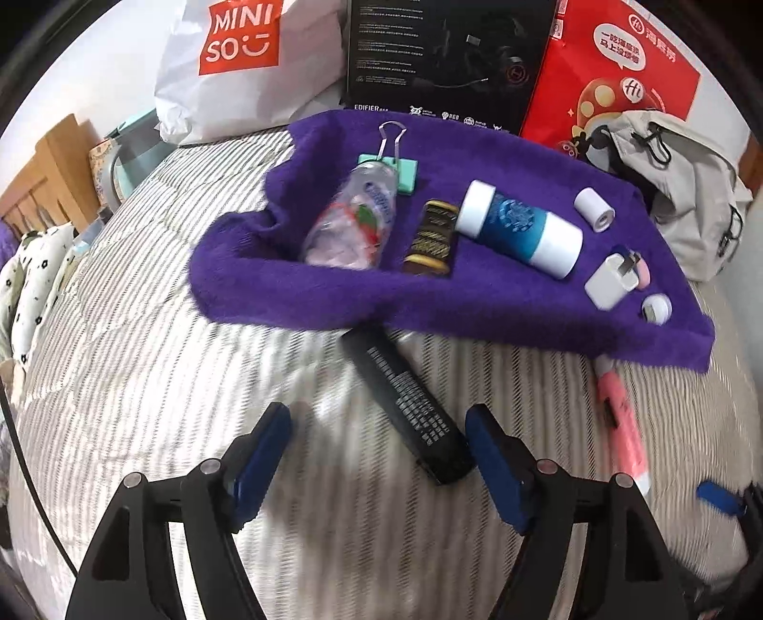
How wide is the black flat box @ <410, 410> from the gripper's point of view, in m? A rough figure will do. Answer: Approx. 0.02 m
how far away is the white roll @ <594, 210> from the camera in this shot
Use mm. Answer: Approx. 182 mm
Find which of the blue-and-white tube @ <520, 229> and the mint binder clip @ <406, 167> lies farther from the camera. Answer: The mint binder clip
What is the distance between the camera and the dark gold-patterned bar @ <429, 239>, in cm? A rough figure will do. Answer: Approx. 15 cm
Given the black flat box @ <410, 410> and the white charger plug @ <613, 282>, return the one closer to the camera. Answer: The black flat box
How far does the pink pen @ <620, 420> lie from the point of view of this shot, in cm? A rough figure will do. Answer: Approx. 11 cm
